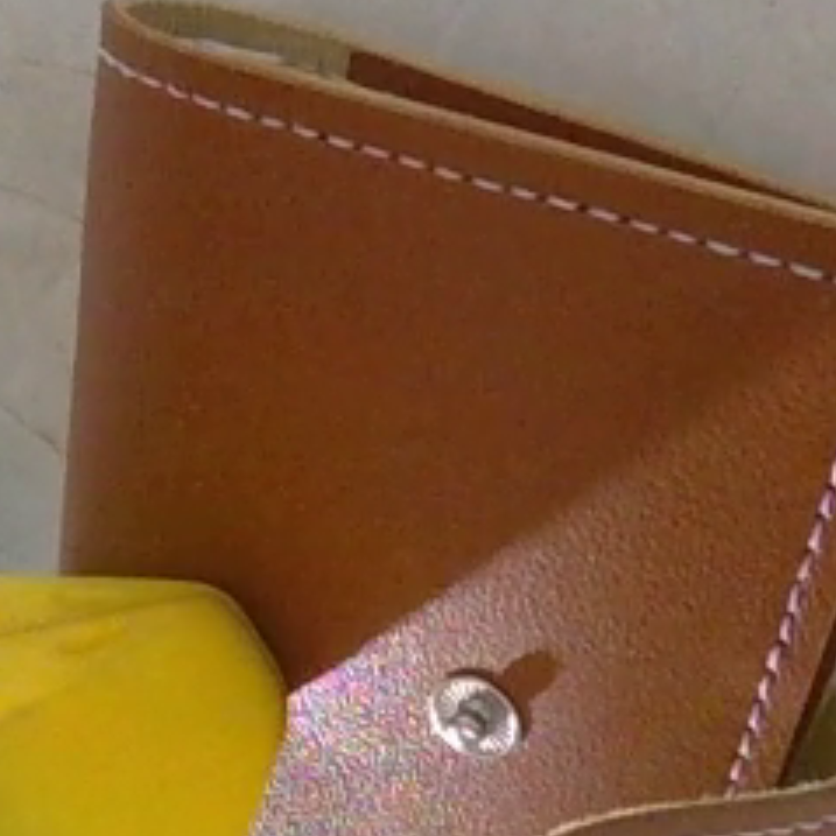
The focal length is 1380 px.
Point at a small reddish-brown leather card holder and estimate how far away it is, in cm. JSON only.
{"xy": [473, 407], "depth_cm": 11.1}
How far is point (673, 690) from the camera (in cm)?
11.4
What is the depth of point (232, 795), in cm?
12.1
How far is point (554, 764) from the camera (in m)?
0.12
